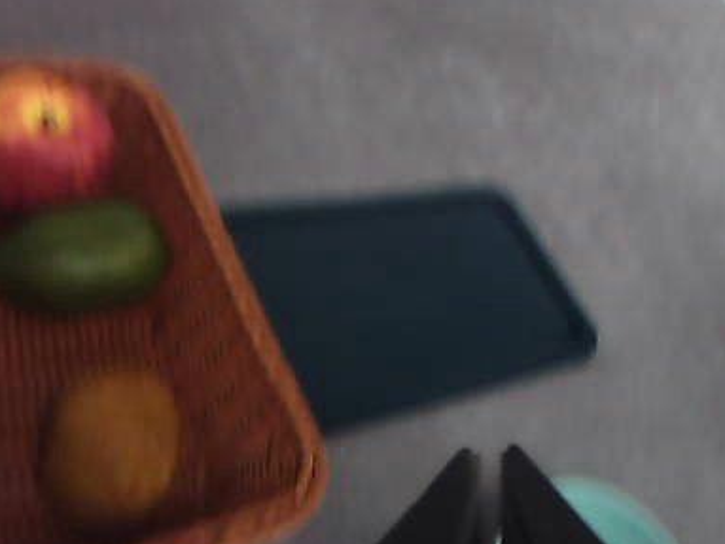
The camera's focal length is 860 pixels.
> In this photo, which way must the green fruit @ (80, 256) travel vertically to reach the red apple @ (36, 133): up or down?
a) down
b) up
b) up
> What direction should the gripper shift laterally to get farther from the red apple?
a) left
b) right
b) right
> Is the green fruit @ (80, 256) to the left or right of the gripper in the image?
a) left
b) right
a) left
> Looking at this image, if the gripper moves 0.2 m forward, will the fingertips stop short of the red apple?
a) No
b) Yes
b) Yes
